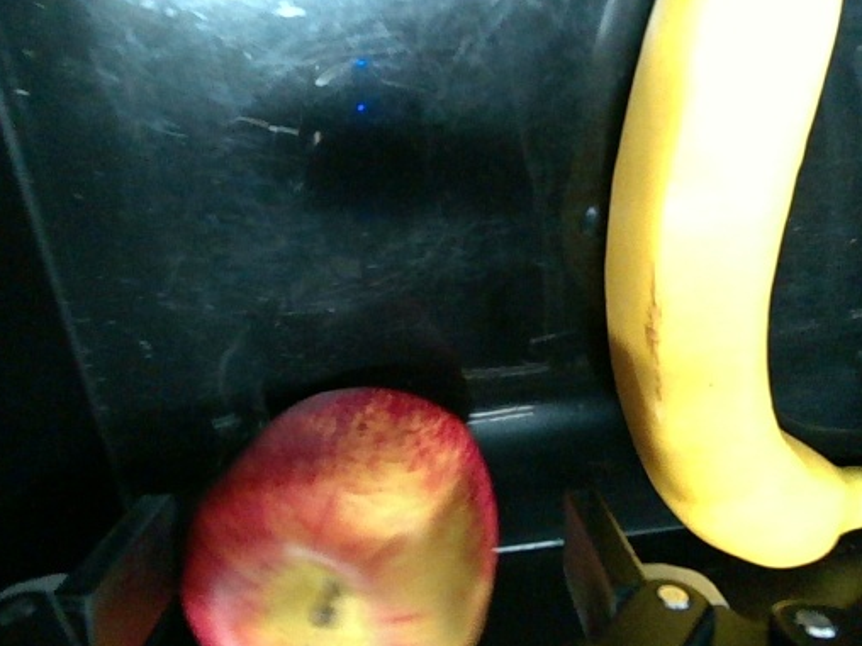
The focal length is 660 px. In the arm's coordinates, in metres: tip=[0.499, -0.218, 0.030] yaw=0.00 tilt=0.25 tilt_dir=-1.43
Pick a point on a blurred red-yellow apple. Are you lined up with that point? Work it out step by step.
Blurred red-yellow apple: at (345, 521)
Spot straight below the gripper: (374, 506)
Error right in the picture: about -0.005 m
Error up in the picture: about 0.015 m, after correcting for the viewing angle (in raw pixels, the point is below the landing spot)
Picture right, in the arm's axes = (cos(yaw), sin(yaw)) = (cos(0.00), sin(0.00)) = (1.000, 0.000)
Picture up, in the arm's axes = (-sin(yaw), cos(yaw)) = (0.000, 1.000)
Move = error right * picture right + error up * picture up = -0.005 * (1.000, 0.000) + 0.015 * (0.000, 1.000) = (-0.005, 0.015) m
Goal = tip + move = (0.499, -0.218) + (-0.005, 0.015) = (0.494, -0.203) m
Length of the move = sqrt((-0.005)^2 + 0.015^2) = 0.016 m
Lined up (within 0.02 m)? 0.016 < 0.02, so yes
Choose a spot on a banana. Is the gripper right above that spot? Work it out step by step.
Banana: at (718, 236)
Spot straight below the gripper: (374, 506)
Error right in the picture: about 0.084 m
Error up in the picture: about 0.065 m
Picture right, in the arm's axes = (cos(yaw), sin(yaw)) = (cos(0.00), sin(0.00)) = (1.000, 0.000)
Picture up, in the arm's axes = (-sin(yaw), cos(yaw)) = (0.000, 1.000)
Move = error right * picture right + error up * picture up = 0.084 * (1.000, 0.000) + 0.065 * (0.000, 1.000) = (0.084, 0.065) m
Goal = tip + move = (0.499, -0.218) + (0.084, 0.065) = (0.583, -0.153) m
Length of the move = sqrt(0.084^2 + 0.065^2) = 0.106 m
Lined up (within 0.02 m)? 0.106 >= 0.02, so no
